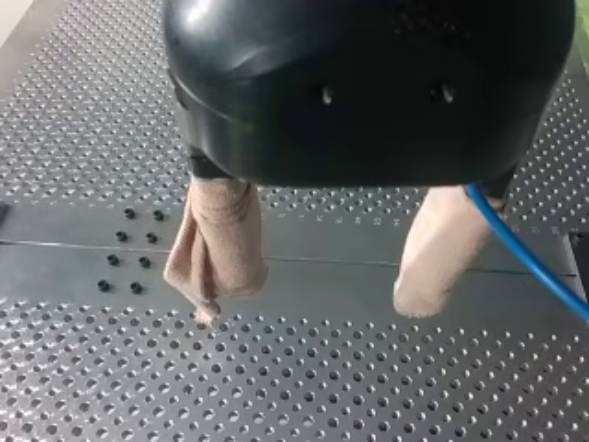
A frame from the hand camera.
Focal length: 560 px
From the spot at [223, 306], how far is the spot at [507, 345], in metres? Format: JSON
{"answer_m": 0.253}

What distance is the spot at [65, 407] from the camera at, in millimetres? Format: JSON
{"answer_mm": 451}

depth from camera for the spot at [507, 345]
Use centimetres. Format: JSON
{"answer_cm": 48.3}

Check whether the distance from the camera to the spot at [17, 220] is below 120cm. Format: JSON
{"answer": true}

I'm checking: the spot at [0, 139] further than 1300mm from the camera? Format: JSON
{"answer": false}

